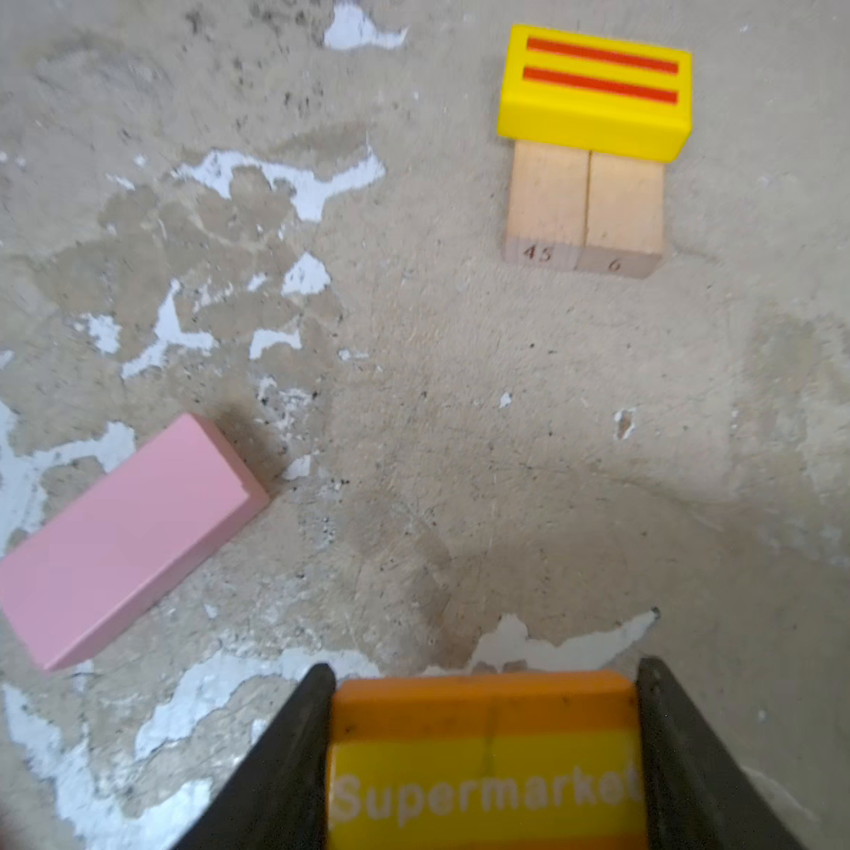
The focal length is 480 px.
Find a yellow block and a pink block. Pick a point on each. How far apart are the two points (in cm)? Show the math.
Yellow block: pixel (600, 95), depth: about 14.2 cm
Pink block: pixel (151, 520), depth: about 12.3 cm
Offset in the image plane: about 16.6 cm
Depth offset = 14.2 - 12.3 = 1.9 cm
Total distance = sqrt(offset in the image plane^2 + depth offset^2) = sqrt(16.6^2 + 1.9^2) = 16.7 cm
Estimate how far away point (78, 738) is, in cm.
12.3
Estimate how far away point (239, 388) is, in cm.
14.7
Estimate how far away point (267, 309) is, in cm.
15.3
